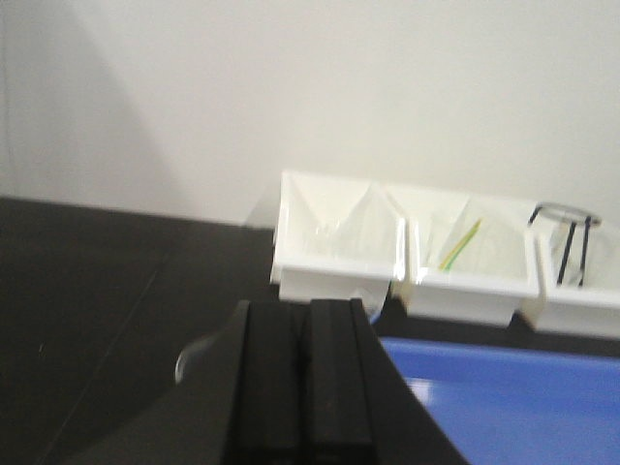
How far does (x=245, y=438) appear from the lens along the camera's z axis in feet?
0.242

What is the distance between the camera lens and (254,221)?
0.832 meters

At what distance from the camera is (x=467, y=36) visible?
757mm

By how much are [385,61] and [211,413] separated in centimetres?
75.8

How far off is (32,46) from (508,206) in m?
0.791

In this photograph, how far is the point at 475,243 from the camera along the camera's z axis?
2.083 feet

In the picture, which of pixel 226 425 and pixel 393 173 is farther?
pixel 393 173

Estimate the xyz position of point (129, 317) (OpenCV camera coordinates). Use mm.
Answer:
(-179, 111, 503)

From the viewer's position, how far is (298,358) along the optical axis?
0.091m

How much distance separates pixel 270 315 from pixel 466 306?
53.2 cm

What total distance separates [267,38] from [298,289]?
1.342 feet

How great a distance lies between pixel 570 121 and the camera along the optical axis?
2.622 feet

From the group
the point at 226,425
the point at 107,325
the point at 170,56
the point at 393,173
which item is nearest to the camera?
the point at 226,425

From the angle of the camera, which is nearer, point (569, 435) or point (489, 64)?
point (569, 435)

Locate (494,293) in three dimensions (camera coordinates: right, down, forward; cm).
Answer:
(22.8, 9.6, 56.1)

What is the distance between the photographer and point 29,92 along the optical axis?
76.5cm

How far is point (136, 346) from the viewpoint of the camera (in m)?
0.458

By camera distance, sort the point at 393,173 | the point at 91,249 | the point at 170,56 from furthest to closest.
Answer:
the point at 393,173, the point at 170,56, the point at 91,249

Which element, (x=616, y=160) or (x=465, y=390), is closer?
(x=465, y=390)

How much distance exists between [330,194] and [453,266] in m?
0.217

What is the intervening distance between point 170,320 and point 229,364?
0.450 meters

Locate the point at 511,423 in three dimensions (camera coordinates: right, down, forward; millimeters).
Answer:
(184, 185, 419)

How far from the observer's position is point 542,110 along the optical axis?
2.601 ft
